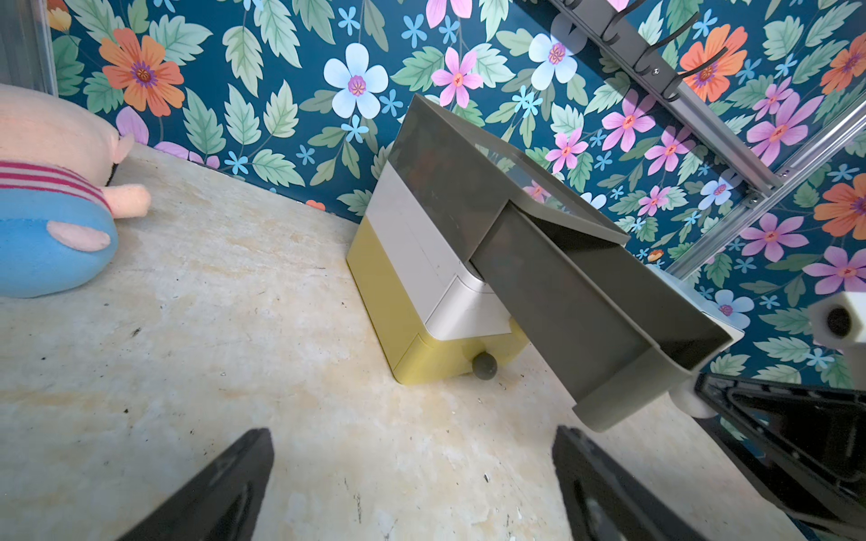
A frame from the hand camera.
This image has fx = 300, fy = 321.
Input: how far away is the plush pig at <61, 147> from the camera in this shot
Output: 228mm
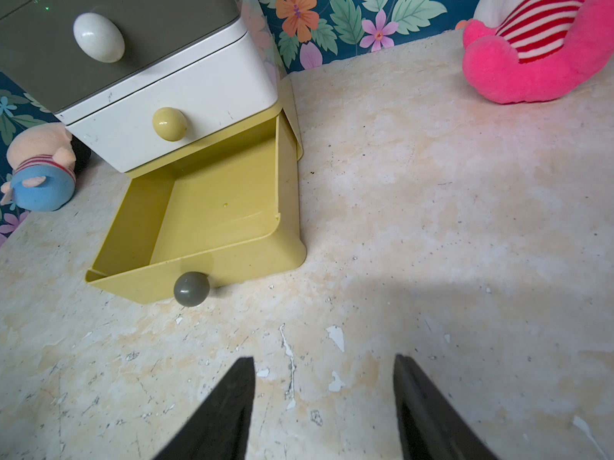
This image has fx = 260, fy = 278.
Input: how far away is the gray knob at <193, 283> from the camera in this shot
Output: 223mm
